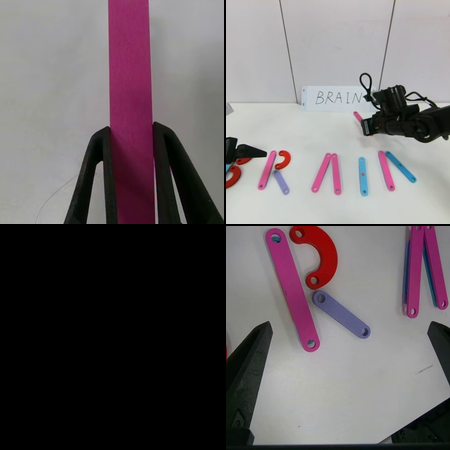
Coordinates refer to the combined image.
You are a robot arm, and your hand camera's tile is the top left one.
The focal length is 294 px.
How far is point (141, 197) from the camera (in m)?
0.126
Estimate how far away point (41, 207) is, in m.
0.181
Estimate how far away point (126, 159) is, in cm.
12.7
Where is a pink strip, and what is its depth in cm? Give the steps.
Position in the image: (131, 95)
Endpoints: (110, 128), (152, 127)
Span in the image = √((152 - 110)² + (128 - 127)²) = 42 px
Actual span ≈ 1.8 cm
Distance from the camera = focal length · actual span / span in the image = 294 · 1.8 / 42 = 12.6 cm
